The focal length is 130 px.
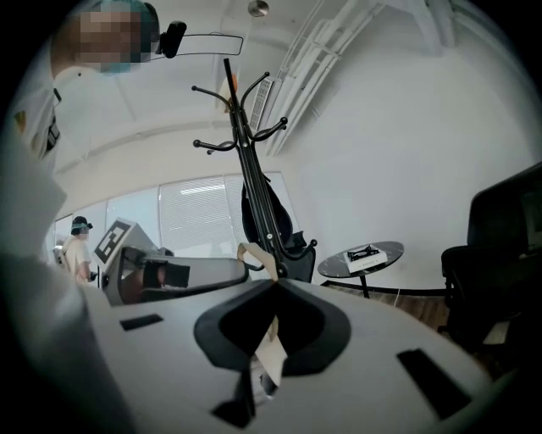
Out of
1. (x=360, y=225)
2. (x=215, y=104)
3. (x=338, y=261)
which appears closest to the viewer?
(x=338, y=261)

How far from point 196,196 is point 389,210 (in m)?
2.474

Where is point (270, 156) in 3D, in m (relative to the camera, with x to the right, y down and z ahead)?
(-0.083, -1.191, 2.467)

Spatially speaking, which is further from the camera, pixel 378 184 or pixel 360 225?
pixel 360 225

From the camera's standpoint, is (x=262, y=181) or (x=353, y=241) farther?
(x=353, y=241)

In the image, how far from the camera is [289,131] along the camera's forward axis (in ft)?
6.386

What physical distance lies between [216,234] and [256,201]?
1650mm

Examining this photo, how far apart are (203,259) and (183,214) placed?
1.971 m

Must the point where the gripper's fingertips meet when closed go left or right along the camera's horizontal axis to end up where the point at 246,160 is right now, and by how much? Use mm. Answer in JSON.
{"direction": "left", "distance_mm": 67}

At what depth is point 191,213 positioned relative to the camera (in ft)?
5.471

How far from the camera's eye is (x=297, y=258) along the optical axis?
0.991 feet

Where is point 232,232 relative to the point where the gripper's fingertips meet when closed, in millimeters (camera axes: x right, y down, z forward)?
(-604, 206, 1682)

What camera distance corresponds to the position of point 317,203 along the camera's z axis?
6.832ft

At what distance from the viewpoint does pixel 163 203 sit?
155.9 centimetres

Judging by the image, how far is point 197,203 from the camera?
1.730m

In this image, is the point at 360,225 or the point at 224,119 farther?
the point at 224,119

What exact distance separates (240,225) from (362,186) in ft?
5.592

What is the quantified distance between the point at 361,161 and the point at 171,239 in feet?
8.666

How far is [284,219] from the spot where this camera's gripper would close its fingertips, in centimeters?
27.3

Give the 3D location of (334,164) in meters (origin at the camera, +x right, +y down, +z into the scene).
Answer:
(0.843, -0.711, 1.624)

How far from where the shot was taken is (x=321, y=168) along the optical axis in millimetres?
1870

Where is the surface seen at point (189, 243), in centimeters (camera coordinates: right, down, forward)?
(-117.9, 39.9, 155.3)

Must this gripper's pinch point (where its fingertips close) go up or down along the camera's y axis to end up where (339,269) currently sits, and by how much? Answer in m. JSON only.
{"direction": "down", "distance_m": 0.387}

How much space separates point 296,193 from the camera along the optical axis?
2.398 meters

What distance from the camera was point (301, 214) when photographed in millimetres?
2301

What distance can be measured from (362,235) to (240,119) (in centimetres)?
170.6

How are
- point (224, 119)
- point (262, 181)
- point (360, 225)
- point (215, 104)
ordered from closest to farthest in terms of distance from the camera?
point (262, 181) < point (360, 225) < point (215, 104) < point (224, 119)
